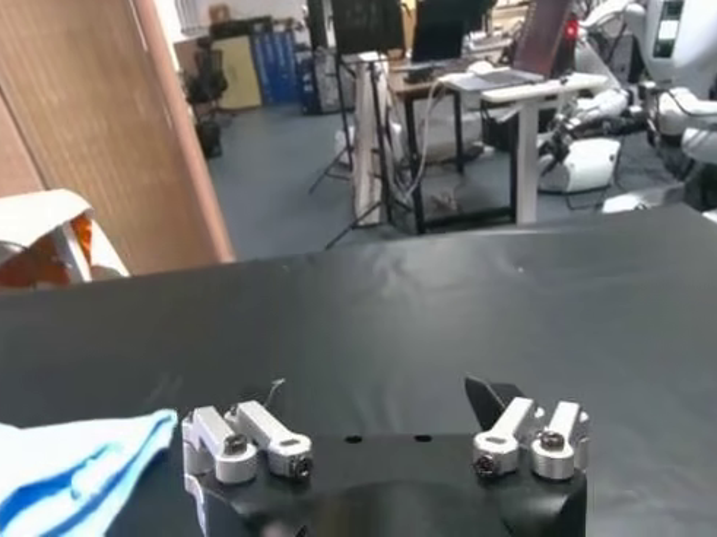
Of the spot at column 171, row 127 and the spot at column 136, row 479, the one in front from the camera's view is the spot at column 136, row 479.
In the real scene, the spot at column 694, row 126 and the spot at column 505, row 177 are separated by 1855 millimeters, point to point.
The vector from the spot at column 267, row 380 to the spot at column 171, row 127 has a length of 1708 millimeters.
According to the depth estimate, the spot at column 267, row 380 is 423 millimeters from the camera.
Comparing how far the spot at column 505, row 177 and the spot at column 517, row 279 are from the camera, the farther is the spot at column 505, row 177.
